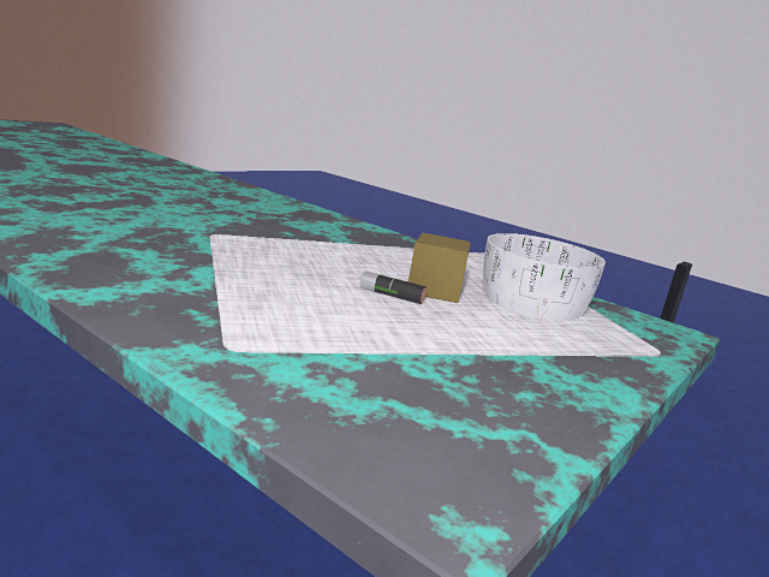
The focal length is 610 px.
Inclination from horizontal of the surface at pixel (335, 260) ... 0°
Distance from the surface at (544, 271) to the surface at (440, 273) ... 10 centimetres
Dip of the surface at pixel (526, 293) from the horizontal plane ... 80°
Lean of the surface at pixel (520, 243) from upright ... 2°
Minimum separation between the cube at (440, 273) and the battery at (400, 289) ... 1 centimetre
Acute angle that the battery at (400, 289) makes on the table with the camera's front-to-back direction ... 72°
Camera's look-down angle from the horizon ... 18°
